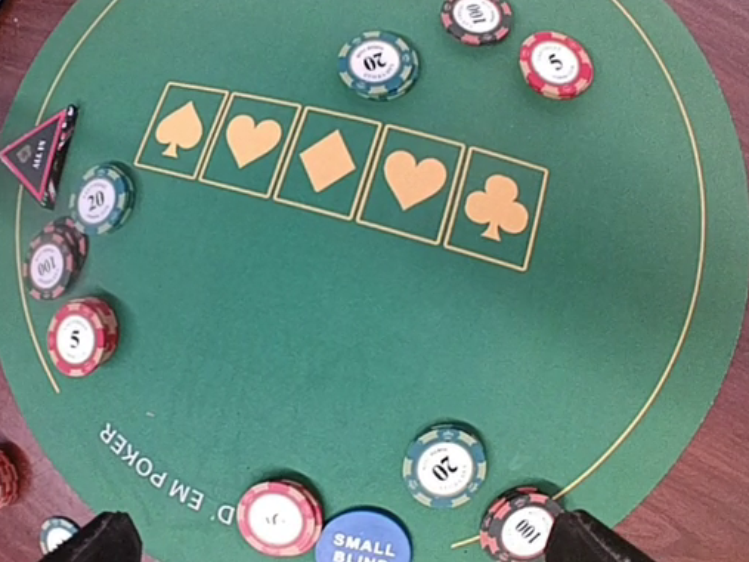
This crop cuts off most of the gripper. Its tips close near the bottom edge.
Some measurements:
Along the gripper's pointing direction, the Small Blind disc lies ahead of the fingertips by 9.1 centimetres.
Aligning the TCP with the Small Blind disc requires a shift to the right.
